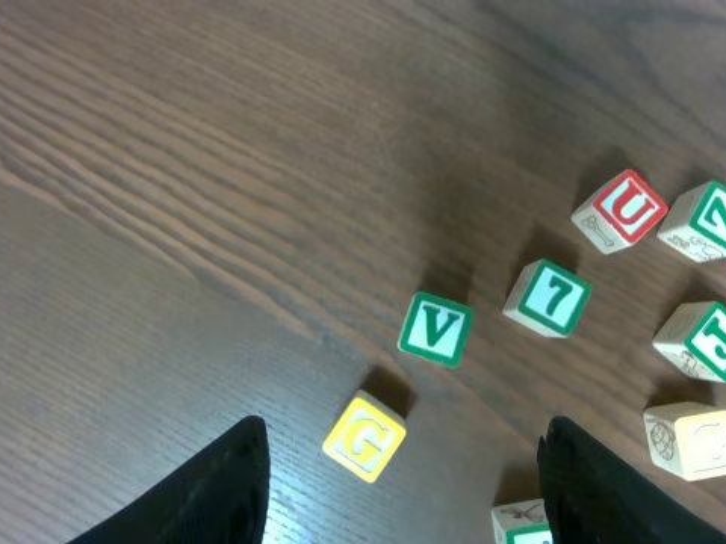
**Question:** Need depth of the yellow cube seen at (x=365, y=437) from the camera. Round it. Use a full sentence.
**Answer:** The yellow cube seen at (x=365, y=437) appears at a camera distance of 0.23 m.

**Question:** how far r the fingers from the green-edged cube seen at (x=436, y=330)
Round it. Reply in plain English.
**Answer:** Straight-line range from the fingertips to the green-edged cube seen at (x=436, y=330): 0.14 m.

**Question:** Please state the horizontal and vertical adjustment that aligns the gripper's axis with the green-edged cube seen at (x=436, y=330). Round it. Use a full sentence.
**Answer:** Aligning the claw with the green-edged cube seen at (x=436, y=330) in the gripper's frame takes 0.02 m right and 0.06 m down.

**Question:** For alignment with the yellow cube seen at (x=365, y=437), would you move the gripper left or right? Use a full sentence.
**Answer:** From the hand's current position, the yellow cube seen at (x=365, y=437) is to the left.

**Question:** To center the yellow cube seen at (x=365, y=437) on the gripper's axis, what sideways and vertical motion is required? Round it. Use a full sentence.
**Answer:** The alignment correction needed for the yellow cube seen at (x=365, y=437) in gripper coordinates is 0.02 m left and 0.10 m down.

